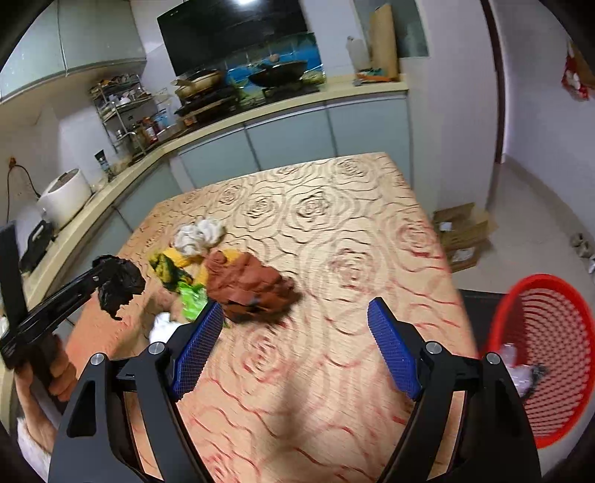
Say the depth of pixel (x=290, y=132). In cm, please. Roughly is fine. 92 cm
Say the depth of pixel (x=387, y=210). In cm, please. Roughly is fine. 31 cm
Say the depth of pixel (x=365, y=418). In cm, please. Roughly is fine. 13 cm
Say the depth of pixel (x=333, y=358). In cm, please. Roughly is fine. 18 cm
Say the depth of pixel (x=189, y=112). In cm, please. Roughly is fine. 95 cm
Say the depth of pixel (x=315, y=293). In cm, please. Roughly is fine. 24 cm
